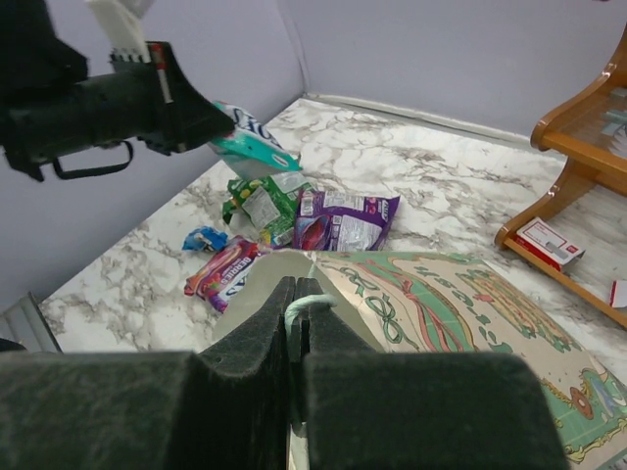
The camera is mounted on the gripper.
Which is closer to where the photo was taken from, the spot at pixel (193, 272) or the spot at pixel (398, 113)?
the spot at pixel (193, 272)
how much deeper in the frame is the spot at pixel (199, 214) than the spot at pixel (280, 348)
around 0.653m
Distance of the spot at pixel (239, 32) from the lens?
around 0.797m
camera to the spot at pixel (490, 257) distance pls
around 0.502m
